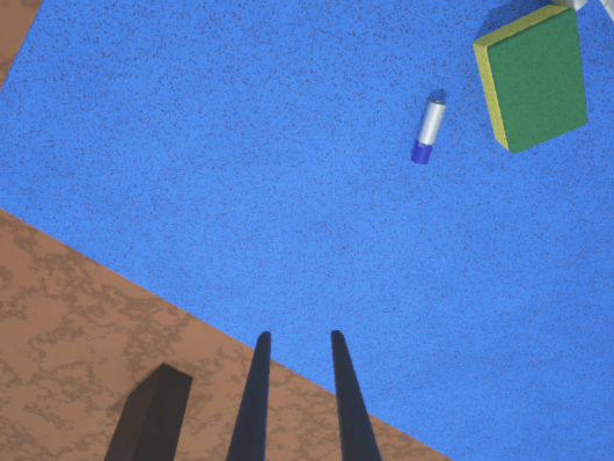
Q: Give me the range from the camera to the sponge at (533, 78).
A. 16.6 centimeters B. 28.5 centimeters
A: B
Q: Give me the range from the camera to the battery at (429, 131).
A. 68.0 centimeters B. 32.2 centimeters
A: B
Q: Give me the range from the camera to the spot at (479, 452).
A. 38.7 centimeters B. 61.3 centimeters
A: B
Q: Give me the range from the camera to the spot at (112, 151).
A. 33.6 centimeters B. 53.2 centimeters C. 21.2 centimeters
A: A
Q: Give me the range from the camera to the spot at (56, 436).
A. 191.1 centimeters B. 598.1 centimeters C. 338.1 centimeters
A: A
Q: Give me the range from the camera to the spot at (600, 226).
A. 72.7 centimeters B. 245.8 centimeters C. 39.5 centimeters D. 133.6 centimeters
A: C
